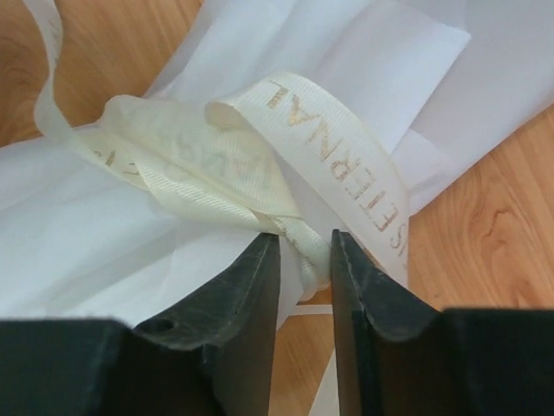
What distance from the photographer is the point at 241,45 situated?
174 mm

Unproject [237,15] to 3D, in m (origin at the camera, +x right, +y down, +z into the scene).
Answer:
(-0.015, -0.076, 0.173)

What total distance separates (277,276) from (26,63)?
152 mm

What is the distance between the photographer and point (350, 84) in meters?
0.175

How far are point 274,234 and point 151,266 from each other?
0.176 feet

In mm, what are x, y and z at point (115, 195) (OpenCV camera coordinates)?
(-57, -5, 164)

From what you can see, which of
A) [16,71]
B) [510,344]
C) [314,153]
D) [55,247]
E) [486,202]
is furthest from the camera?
[486,202]

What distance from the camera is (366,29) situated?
0.583 ft

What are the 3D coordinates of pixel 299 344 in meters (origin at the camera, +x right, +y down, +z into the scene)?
(0.011, 0.061, 0.200)

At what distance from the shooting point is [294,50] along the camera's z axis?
6.88 inches

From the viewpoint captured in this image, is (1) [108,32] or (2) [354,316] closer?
(2) [354,316]

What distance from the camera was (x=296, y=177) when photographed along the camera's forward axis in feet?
0.407

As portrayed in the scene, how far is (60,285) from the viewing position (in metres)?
0.164

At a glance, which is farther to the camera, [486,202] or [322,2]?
[486,202]

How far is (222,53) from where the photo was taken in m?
0.172

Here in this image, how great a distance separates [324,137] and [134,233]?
0.274 feet

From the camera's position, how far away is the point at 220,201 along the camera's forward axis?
132mm

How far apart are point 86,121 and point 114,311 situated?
0.277 ft

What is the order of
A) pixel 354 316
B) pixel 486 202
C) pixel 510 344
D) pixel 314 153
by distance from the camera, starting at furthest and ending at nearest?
1. pixel 486 202
2. pixel 314 153
3. pixel 354 316
4. pixel 510 344

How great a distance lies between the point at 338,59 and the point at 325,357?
0.424 ft

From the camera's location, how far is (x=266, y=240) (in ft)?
0.438

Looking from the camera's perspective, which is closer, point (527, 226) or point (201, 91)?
point (201, 91)

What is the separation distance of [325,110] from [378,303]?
0.172ft
